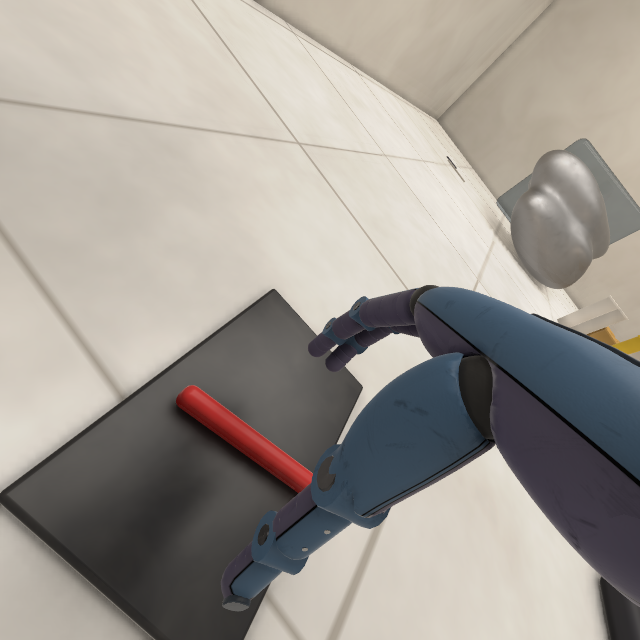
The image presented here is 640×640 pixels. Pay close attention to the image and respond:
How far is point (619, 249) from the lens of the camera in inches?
97.56

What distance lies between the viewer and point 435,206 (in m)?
1.10

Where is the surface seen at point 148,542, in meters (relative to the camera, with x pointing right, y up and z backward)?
(-0.100, -0.129, -0.178)

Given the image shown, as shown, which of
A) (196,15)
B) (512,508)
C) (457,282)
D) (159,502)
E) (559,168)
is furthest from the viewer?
(559,168)

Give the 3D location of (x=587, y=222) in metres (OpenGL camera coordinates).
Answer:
(1.410, 0.514, -1.612)

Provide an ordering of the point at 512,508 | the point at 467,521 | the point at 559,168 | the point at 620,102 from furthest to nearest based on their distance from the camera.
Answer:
the point at 620,102 → the point at 559,168 → the point at 512,508 → the point at 467,521

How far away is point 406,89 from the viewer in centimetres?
192.1

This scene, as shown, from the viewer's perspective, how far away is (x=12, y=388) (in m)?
0.18

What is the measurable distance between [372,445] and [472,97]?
3412mm

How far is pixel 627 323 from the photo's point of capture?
262.4 centimetres

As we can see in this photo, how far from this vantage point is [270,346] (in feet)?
1.00

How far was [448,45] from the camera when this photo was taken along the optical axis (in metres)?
1.78

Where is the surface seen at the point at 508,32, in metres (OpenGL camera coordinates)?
(1.327, 2.024, -2.154)

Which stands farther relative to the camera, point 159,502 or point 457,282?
point 457,282

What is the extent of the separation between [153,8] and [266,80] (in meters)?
0.22

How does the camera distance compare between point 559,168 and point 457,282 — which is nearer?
point 457,282

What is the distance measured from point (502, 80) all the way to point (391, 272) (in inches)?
115.89

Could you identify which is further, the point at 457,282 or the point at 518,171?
the point at 518,171

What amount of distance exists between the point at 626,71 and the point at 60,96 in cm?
336.1

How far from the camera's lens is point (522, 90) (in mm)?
2426

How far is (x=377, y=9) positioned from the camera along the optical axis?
1.20 metres

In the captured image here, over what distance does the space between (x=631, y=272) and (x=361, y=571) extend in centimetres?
340.6

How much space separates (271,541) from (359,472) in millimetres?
48
